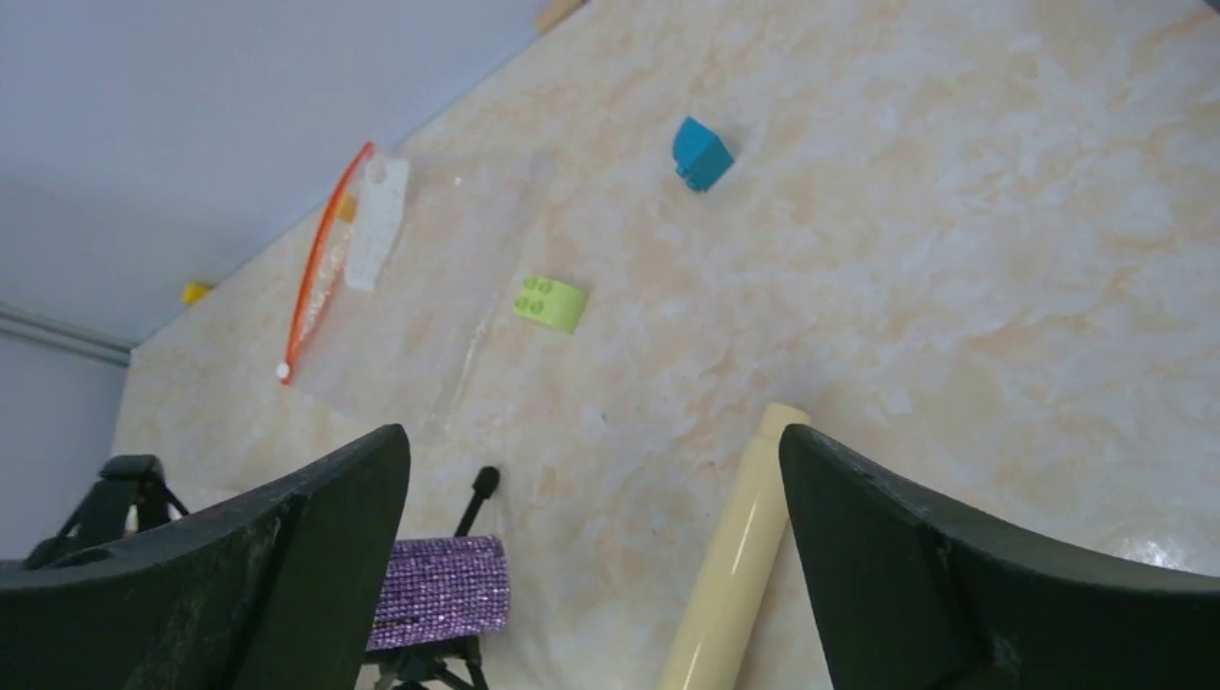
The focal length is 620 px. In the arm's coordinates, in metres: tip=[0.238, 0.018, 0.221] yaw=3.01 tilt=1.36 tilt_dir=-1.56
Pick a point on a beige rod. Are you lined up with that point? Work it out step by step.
Beige rod: pixel (734, 554)
Going straight down, the gripper lands at: (827, 546)
Offset right in the picture ≈ -0.038 m
Offset up in the picture ≈ -0.004 m
Picture right, in the arm's axes = (cos(yaw), sin(yaw)) = (cos(3.01), sin(3.01)) = (-0.991, 0.131)
Picture up, in the arm's axes = (-sin(yaw), cos(yaw)) = (-0.131, -0.991)
Move = offset right · picture right + offset up · picture up = -0.038 · (-0.991, 0.131) + (-0.004) · (-0.131, -0.991) = (0.038, -0.001) m
New position = tip + move = (0.238, 0.018) + (0.038, -0.001) = (0.276, 0.017) m
Distance to move = √(0.038² + (-0.001)²) = 0.038 m
Lined up (within 0.02 m)? 0.038 ≥ 0.02, so no
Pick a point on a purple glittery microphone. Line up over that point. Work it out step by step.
Purple glittery microphone: pixel (439, 590)
Going straight down, the gripper lands at: (827, 546)
Offset right in the picture ≈ -0.101 m
Offset up in the picture ≈ -0.028 m
Picture right, in the arm's axes = (cos(yaw), sin(yaw)) = (cos(3.01), sin(3.01)) = (-0.991, 0.131)
Picture up, in the arm's axes = (-sin(yaw), cos(yaw)) = (-0.131, -0.991)
Move = offset right · picture right + offset up · picture up = -0.101 · (-0.991, 0.131) + (-0.028) · (-0.131, -0.991) = (0.104, 0.015) m
New position = tip + move = (0.238, 0.018) + (0.104, 0.015) = (0.342, 0.033) m
Distance to move = √(0.104² + 0.015²) = 0.105 m
Lined up already (within 0.02 m)? 0.105 ≥ 0.02, so no
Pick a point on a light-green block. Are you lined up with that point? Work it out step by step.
Light-green block: pixel (553, 302)
Going straight down, the gripper lands at: (827, 546)
Offset right in the picture ≈ -0.162 m
Offset up in the picture ≈ 0.177 m
Picture right, in the arm's axes = (cos(yaw), sin(yaw)) = (cos(3.01), sin(3.01)) = (-0.991, 0.131)
Picture up, in the arm's axes = (-sin(yaw), cos(yaw)) = (-0.131, -0.991)
Move = offset right · picture right + offset up · picture up = -0.162 · (-0.991, 0.131) + 0.177 · (-0.131, -0.991) = (0.137, -0.197) m
New position = tip + move = (0.238, 0.018) + (0.137, -0.197) = (0.375, -0.179) m
Distance to move = √(0.137² + (-0.197)²) = 0.240 m
Lined up (within 0.02 m)? 0.240 ≥ 0.02, so no
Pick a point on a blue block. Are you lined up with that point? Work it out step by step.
Blue block: pixel (701, 154)
Going straight down, the gripper lands at: (827, 546)
Offset right in the picture ≈ -0.035 m
Offset up in the picture ≈ 0.243 m
Picture right, in the arm's axes = (cos(yaw), sin(yaw)) = (cos(3.01), sin(3.01)) = (-0.991, 0.131)
Picture up, in the arm's axes = (-sin(yaw), cos(yaw)) = (-0.131, -0.991)
Move = offset right · picture right + offset up · picture up = -0.035 · (-0.991, 0.131) + 0.243 · (-0.131, -0.991) = (0.003, -0.245) m
New position = tip + move = (0.238, 0.018) + (0.003, -0.245) = (0.241, -0.227) m
Distance to move = √(0.003² + (-0.245)²) = 0.245 m
Lined up (within 0.02 m)? 0.245 ≥ 0.02, so no
